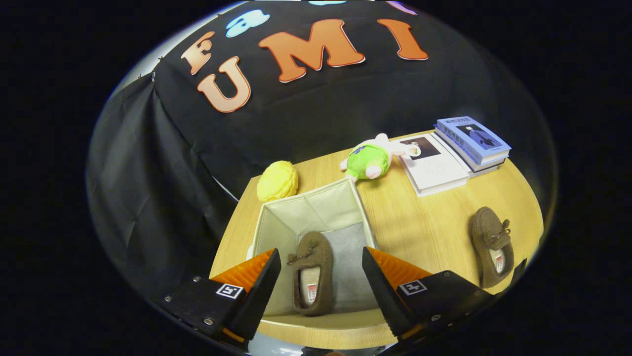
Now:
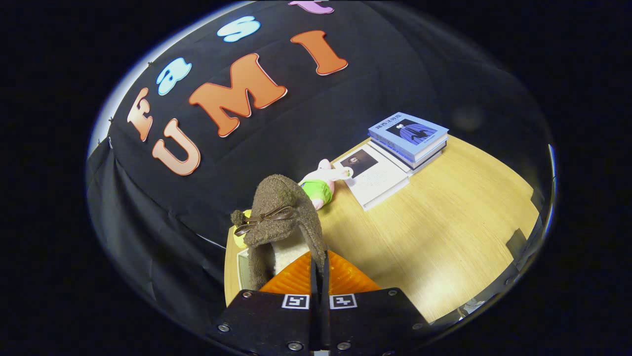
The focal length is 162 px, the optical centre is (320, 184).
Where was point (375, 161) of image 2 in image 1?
[437, 152]
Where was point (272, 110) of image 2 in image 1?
[344, 71]
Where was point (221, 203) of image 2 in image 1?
[251, 150]
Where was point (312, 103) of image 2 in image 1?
[388, 77]
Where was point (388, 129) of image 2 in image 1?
[458, 127]
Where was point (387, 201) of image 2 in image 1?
[442, 193]
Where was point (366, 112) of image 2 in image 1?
[434, 104]
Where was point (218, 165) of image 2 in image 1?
[266, 111]
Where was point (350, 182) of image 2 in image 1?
[409, 163]
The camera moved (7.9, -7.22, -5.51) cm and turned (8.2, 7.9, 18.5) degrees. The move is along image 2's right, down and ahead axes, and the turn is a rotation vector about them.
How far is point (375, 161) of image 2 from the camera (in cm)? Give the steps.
Match in image 1: (437, 152)
Lens distortion: too large to triangulate
Depth by eye ~ 52.6 cm
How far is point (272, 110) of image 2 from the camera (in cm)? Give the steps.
Match in image 1: (344, 71)
Lens distortion: too large to triangulate
Depth by eye ~ 60.3 cm
